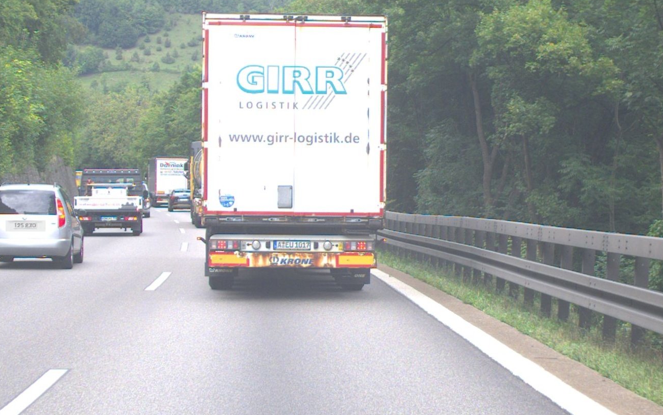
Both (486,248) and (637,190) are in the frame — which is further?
(637,190)

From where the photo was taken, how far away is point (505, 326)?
19697 mm

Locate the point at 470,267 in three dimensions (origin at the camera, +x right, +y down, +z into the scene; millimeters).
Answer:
(2440, 1041, 30777)

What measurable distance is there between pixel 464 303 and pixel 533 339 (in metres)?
5.60

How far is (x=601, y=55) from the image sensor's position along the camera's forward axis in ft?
141

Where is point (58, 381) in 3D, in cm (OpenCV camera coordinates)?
(-214, 135, 1368)

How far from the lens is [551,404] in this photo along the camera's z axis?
41.3 feet

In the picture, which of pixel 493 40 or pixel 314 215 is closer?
pixel 314 215

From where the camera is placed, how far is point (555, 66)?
42.9 meters

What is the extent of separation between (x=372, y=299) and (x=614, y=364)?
9.31 metres

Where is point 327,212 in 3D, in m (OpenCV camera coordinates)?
(-0.05, 0.07, 23.47)

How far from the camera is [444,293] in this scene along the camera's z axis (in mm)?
26359

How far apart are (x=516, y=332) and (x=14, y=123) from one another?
3477 centimetres

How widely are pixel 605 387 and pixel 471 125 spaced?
52.9 meters

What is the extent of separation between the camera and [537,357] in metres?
16.2

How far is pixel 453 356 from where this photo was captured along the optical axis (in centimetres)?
1622

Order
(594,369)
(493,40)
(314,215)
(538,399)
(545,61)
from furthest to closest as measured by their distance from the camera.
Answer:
1. (493,40)
2. (545,61)
3. (314,215)
4. (594,369)
5. (538,399)

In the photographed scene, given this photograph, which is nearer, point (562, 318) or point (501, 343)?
point (501, 343)

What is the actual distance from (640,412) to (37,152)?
50.1 m

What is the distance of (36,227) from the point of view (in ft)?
104

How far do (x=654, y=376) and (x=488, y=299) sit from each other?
10.0m

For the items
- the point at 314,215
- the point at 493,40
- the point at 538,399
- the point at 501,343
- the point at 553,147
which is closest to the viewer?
the point at 538,399

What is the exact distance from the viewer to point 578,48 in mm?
42184
